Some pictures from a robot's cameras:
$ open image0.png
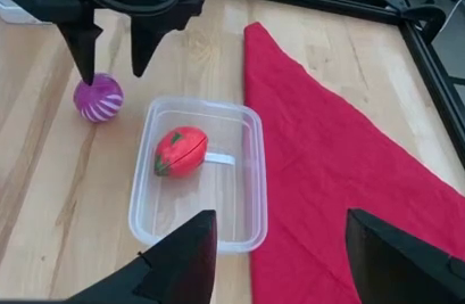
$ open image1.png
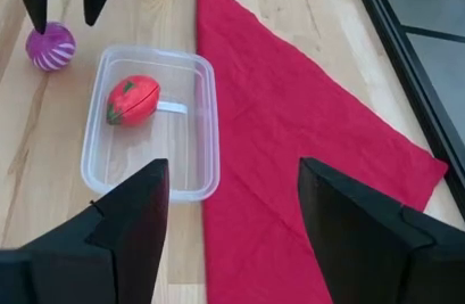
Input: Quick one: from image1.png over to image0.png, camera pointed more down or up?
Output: up
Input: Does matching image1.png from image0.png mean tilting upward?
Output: no
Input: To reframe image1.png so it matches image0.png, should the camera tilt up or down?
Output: up
